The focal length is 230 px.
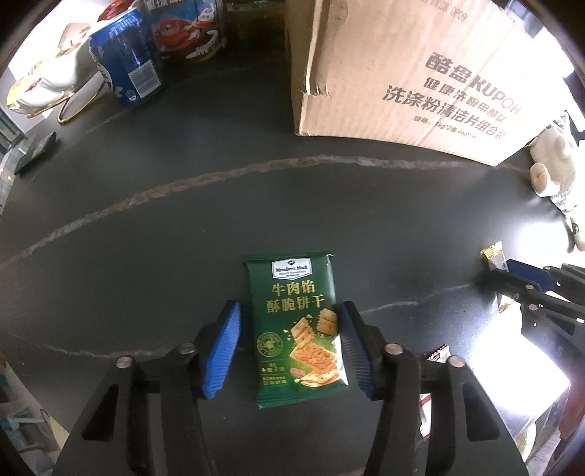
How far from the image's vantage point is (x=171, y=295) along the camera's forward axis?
12.4 centimetres

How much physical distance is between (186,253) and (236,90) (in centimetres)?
15.5

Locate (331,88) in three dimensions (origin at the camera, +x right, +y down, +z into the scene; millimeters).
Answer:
(24, -93, 105)

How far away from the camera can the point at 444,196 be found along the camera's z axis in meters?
0.149

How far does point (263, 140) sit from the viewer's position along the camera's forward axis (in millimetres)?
153

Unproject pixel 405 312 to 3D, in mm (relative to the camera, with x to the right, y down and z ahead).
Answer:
(74, 41, 127)

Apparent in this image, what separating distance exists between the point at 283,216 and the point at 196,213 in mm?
57

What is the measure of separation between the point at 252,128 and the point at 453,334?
21.8cm

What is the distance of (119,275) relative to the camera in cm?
12.5

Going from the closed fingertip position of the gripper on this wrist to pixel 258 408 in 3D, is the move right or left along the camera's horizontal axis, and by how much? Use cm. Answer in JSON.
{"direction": "left", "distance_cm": 1.9}

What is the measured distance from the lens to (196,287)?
0.415ft

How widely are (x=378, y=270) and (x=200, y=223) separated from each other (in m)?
0.117

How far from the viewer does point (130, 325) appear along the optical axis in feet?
0.385

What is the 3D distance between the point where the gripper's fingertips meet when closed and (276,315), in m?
0.018

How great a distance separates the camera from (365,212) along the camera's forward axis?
0.142m

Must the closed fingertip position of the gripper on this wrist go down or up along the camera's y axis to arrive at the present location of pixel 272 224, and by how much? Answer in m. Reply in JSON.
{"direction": "up", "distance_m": 0.050}

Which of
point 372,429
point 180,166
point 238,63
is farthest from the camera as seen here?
point 238,63

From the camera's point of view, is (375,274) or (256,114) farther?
(256,114)

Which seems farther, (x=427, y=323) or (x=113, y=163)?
(x=113, y=163)

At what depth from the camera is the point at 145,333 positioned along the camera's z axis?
117 millimetres

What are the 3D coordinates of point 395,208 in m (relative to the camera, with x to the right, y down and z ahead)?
(0.074, -0.029, 0.144)

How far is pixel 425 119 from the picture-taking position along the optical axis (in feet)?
0.394

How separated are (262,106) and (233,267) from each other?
0.136m

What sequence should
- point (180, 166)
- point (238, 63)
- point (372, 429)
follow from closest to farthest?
1. point (372, 429)
2. point (180, 166)
3. point (238, 63)

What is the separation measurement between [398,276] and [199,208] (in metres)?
0.138

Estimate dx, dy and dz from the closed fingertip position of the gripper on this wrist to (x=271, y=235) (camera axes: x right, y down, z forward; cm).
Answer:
(-1.1, -4.3, 0.5)
